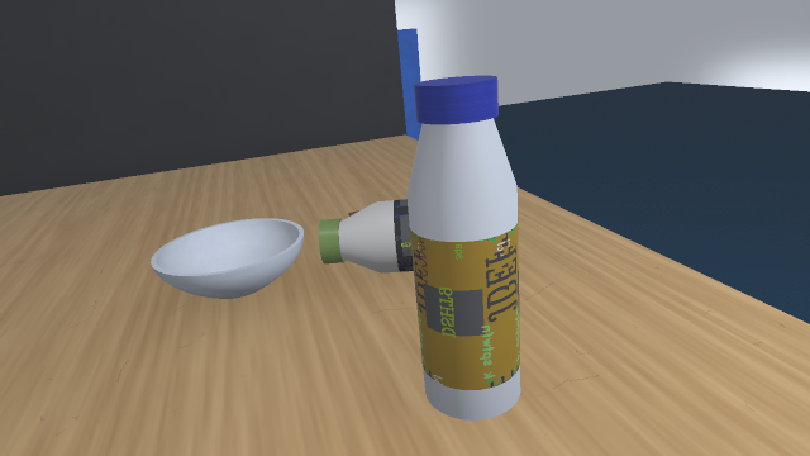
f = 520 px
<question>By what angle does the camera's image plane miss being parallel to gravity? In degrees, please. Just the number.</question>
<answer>20</answer>
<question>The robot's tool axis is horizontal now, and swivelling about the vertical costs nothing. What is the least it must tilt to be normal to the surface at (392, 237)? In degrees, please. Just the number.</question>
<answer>20</answer>
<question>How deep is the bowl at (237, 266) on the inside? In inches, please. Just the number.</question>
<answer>1.1</answer>
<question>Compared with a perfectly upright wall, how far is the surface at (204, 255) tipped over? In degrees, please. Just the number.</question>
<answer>44</answer>
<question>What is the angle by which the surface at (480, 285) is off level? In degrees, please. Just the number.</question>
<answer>90</answer>
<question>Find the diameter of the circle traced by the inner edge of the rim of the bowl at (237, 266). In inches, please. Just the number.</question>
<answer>3.6</answer>
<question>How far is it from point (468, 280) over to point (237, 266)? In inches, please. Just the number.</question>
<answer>9.2</answer>
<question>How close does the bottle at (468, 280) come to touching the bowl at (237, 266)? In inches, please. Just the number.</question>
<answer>4.8</answer>
